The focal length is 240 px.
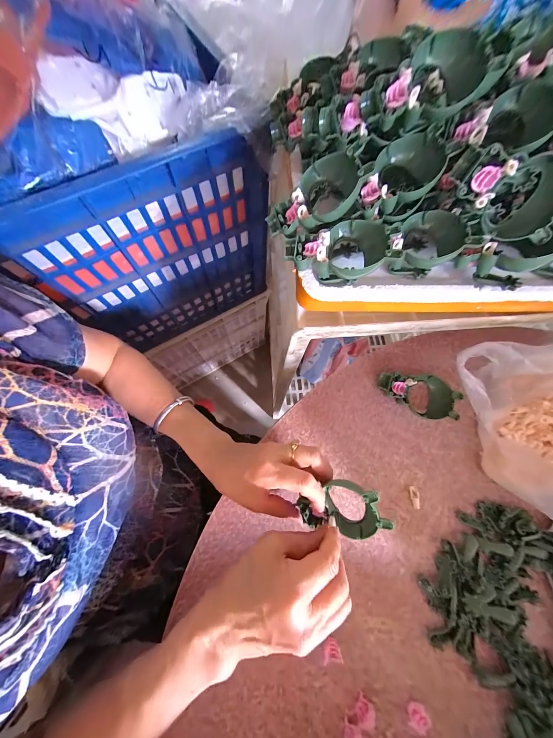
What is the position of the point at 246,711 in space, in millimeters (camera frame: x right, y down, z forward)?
(-30, 348, 246)

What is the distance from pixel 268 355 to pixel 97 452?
3.036 feet

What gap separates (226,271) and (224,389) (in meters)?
0.610

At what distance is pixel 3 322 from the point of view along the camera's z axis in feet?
0.596

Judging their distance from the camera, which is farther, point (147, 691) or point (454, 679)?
point (454, 679)

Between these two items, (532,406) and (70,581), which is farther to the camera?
(532,406)

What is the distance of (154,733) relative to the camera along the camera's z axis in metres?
0.186

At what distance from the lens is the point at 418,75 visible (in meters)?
0.212

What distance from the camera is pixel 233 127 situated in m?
0.321

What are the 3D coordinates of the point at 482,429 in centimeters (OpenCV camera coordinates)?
(26.1, 7.7, 30.6)

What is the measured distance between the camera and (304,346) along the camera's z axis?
0.292m

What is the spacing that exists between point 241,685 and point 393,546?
0.704ft

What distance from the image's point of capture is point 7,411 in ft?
0.542

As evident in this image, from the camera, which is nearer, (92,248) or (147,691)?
(147,691)

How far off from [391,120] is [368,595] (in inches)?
18.79

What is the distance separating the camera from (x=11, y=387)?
166 mm

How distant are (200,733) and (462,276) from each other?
0.544m

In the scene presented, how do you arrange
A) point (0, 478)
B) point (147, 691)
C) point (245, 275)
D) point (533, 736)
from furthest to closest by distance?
point (245, 275) > point (533, 736) > point (147, 691) > point (0, 478)

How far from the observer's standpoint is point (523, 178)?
8.56 inches

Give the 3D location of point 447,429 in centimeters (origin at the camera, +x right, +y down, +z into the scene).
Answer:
(23.0, 8.2, 32.5)

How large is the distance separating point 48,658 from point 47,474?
0.510ft

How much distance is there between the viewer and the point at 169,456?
376mm

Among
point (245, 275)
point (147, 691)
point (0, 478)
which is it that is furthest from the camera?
point (245, 275)
